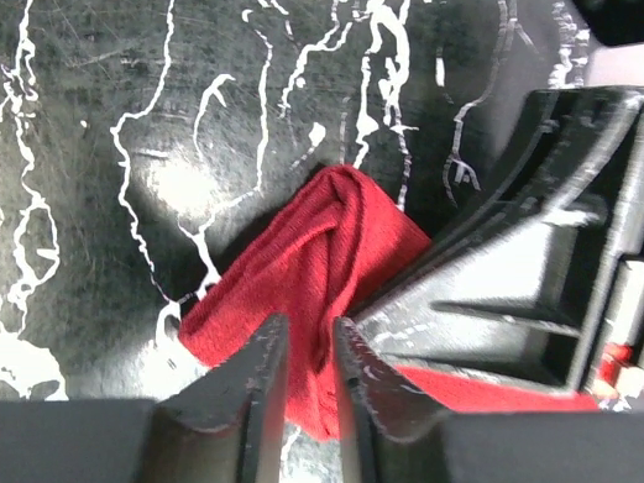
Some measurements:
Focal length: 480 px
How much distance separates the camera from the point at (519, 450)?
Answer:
3.2 centimeters
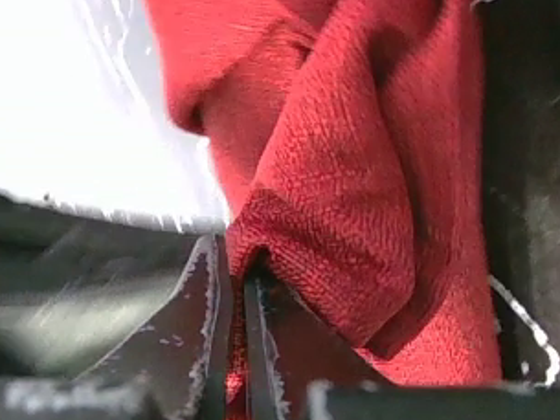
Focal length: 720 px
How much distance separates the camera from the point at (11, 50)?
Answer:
50.0 centimeters
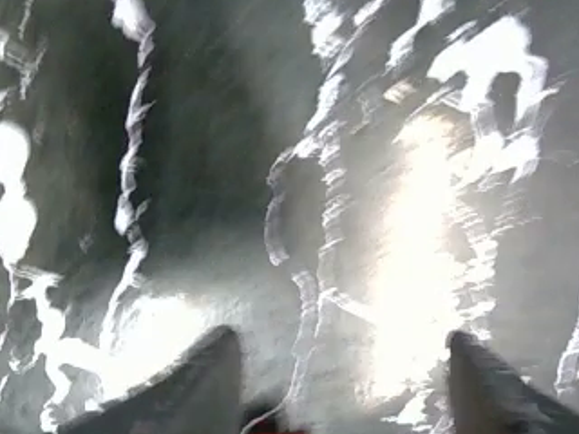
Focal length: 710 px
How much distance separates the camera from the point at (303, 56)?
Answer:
17.0 centimeters
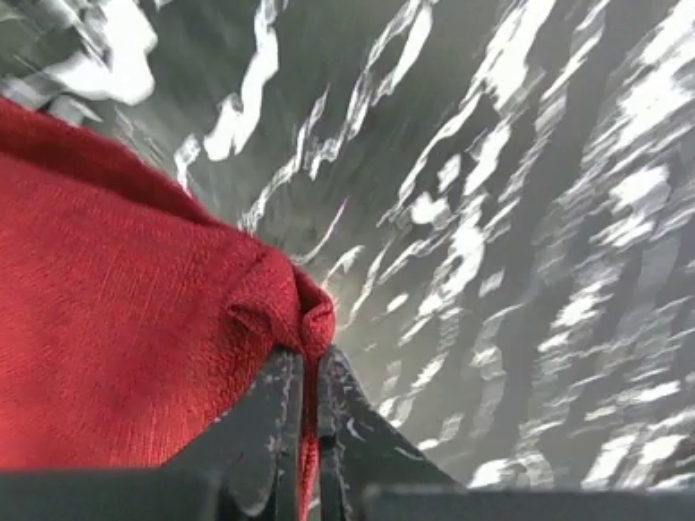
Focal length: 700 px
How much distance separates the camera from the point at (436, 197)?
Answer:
35.6 centimeters
